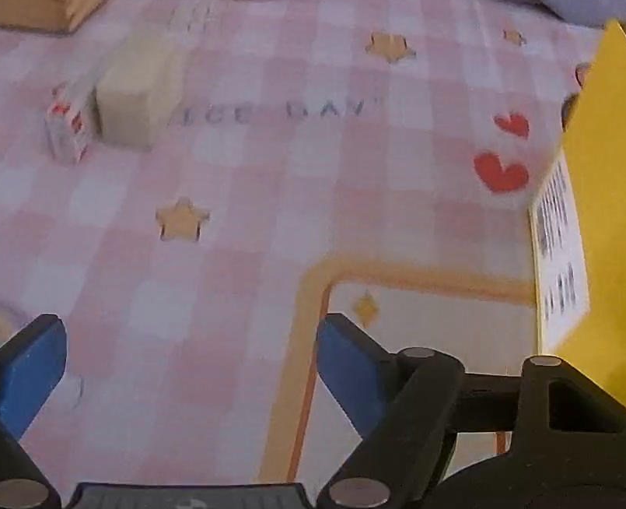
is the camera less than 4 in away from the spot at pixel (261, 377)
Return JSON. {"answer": false}
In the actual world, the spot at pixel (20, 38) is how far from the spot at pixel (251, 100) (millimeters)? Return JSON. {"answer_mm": 187}
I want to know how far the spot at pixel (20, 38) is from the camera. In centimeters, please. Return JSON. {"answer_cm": 36.3}
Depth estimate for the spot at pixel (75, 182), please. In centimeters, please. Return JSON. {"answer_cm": 28.6}
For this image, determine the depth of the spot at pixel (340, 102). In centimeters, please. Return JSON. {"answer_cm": 34.2}
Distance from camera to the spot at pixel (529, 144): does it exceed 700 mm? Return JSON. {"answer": false}
